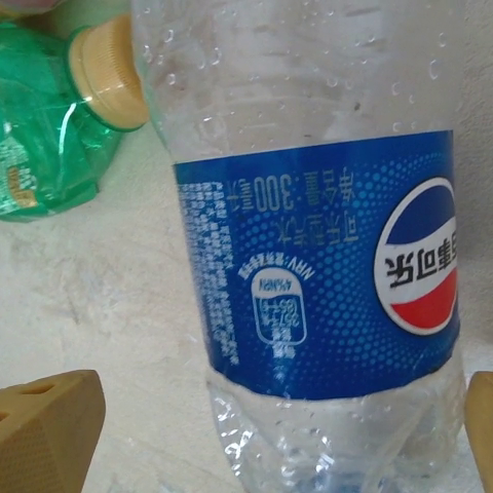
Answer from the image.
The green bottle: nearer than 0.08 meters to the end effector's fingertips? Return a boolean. false
